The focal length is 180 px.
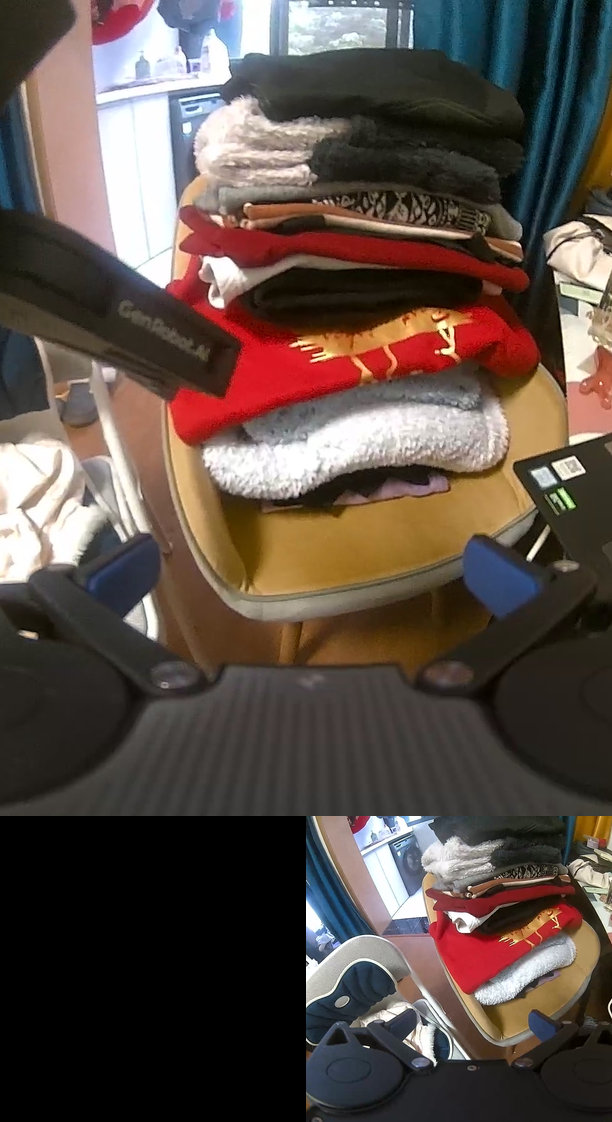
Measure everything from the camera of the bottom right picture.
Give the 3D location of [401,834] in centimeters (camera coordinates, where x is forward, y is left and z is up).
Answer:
(171.8, 79.9, 176.2)

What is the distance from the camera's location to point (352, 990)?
0.425 m

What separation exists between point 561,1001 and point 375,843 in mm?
2324

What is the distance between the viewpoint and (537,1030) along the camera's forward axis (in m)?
0.109

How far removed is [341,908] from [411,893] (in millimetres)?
1066

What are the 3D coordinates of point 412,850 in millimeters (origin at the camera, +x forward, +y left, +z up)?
(1939, 665, 1608)

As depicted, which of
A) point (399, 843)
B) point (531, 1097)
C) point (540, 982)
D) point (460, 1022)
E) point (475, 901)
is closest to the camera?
point (531, 1097)

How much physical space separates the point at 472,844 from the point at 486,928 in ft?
0.609

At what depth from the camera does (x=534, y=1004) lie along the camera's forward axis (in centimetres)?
54.3

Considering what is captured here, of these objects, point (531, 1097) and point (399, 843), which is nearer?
point (531, 1097)

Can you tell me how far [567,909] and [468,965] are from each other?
1.145ft

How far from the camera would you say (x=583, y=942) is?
52.0 centimetres

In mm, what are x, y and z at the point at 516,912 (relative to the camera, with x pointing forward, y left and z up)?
(395, -138, 138)

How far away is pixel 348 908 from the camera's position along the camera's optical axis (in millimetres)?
1398

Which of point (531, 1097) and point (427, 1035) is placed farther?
point (427, 1035)

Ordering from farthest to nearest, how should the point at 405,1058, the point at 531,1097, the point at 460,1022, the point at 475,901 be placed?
the point at 460,1022, the point at 475,901, the point at 405,1058, the point at 531,1097

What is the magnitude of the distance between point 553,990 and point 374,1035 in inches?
23.90

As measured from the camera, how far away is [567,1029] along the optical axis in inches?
3.02

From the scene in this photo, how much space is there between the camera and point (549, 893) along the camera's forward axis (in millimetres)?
391

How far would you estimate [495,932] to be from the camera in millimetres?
395

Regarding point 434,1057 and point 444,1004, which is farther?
point 444,1004

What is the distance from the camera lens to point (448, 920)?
0.522m

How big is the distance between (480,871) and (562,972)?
1.565 ft
